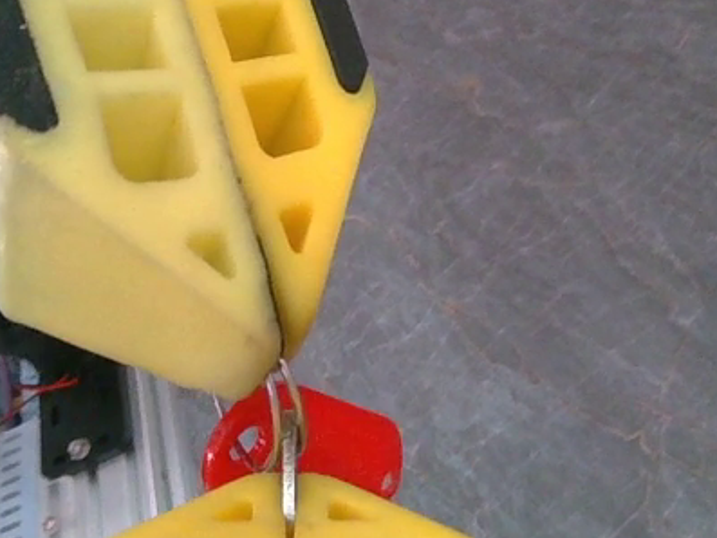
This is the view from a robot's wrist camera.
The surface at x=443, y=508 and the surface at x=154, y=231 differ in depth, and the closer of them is the surface at x=154, y=231.
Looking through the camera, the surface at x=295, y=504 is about 8 cm away.
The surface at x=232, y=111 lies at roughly 8 cm from the camera.
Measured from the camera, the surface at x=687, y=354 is 37 cm away.
